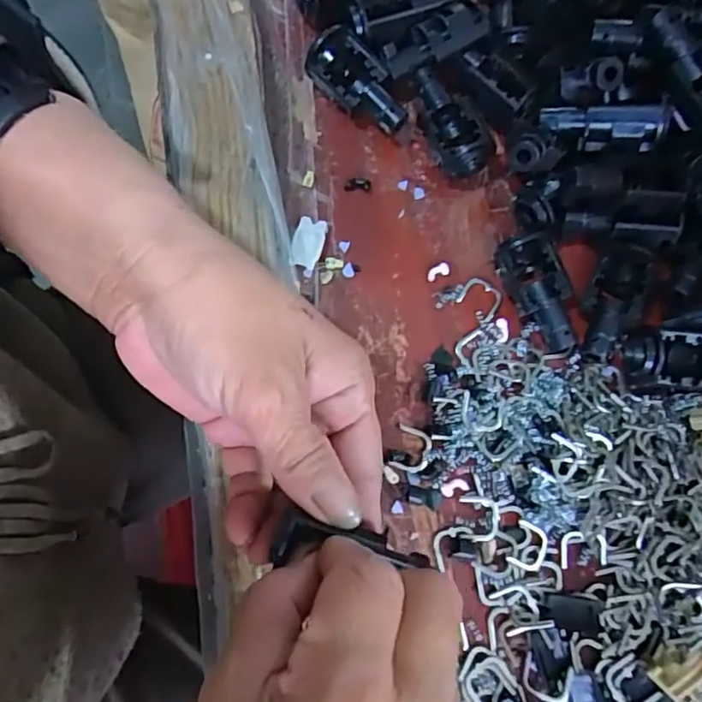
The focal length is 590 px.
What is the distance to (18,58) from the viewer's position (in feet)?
0.609

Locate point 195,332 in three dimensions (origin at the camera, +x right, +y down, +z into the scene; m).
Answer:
(-0.044, -0.005, 0.166)

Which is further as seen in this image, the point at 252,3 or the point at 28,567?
the point at 252,3

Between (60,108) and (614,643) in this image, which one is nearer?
(60,108)

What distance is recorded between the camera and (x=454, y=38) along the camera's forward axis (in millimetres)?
279

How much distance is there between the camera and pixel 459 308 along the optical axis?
0.273 metres

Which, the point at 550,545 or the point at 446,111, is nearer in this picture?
the point at 550,545

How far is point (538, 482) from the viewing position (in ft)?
0.819

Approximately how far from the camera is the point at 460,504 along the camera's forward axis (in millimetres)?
253

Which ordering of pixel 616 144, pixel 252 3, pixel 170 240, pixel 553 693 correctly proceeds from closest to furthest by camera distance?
pixel 170 240 → pixel 553 693 → pixel 616 144 → pixel 252 3

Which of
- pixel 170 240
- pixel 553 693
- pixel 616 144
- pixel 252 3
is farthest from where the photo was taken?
pixel 252 3

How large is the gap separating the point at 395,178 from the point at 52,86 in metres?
0.150

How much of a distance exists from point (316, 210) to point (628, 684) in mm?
241

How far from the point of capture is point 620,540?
252mm

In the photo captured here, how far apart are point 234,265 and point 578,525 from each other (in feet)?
0.594

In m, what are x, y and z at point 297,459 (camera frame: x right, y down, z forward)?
(-0.016, 0.033, 0.178)

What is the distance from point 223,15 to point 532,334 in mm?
205

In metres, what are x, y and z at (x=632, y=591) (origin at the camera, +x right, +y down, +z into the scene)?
(0.117, 0.101, 0.247)

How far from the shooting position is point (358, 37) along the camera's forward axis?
280 millimetres

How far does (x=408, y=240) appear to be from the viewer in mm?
278

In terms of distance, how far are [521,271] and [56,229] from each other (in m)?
0.193

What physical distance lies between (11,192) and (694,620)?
30.2cm

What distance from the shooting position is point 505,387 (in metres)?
0.262
